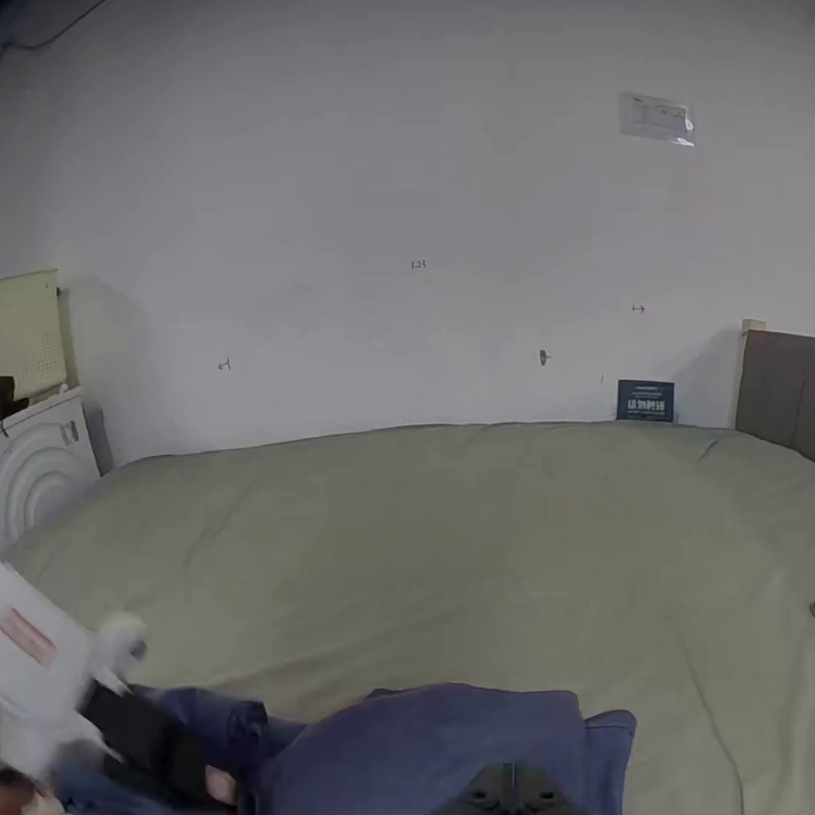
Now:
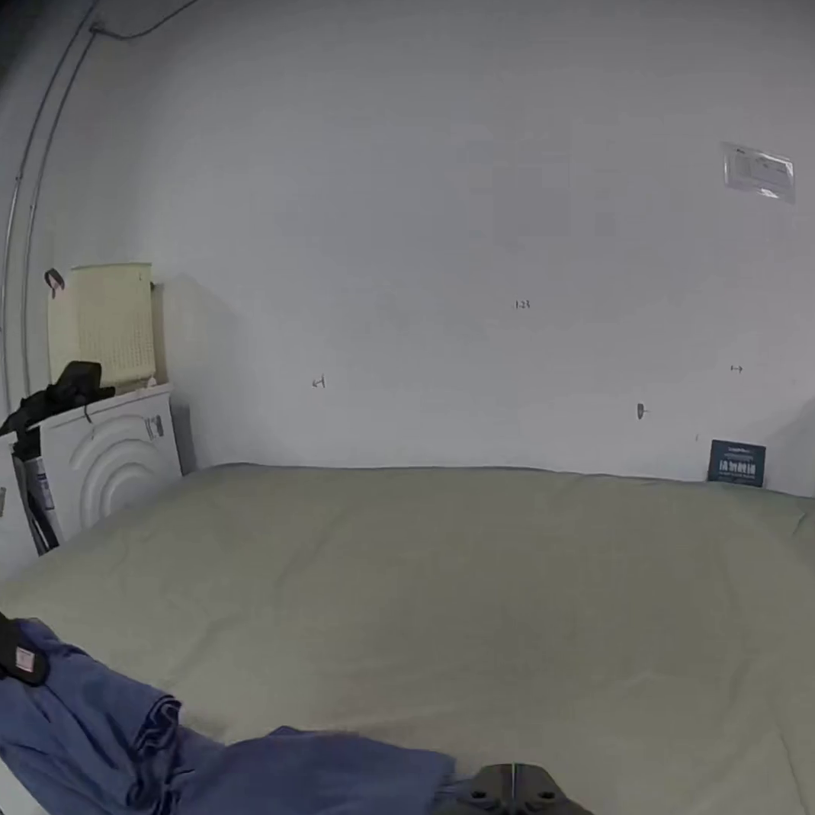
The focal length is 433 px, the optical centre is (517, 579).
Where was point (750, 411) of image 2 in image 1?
[655, 349]
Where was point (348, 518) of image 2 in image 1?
[256, 491]
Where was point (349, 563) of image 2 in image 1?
[256, 531]
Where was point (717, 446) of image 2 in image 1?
[624, 385]
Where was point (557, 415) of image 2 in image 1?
[461, 369]
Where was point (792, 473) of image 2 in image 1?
[702, 406]
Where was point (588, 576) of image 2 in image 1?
[486, 514]
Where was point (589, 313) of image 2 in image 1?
[485, 267]
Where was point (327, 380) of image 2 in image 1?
[232, 362]
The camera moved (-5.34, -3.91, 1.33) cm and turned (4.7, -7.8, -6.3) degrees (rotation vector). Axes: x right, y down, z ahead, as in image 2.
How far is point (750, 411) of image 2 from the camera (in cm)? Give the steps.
In image 1: (655, 349)
Lens distortion: too large to triangulate
Depth ~ 106.4 cm
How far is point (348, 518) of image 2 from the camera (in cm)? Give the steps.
In image 1: (256, 491)
Lens distortion: too large to triangulate
Depth ~ 78.6 cm
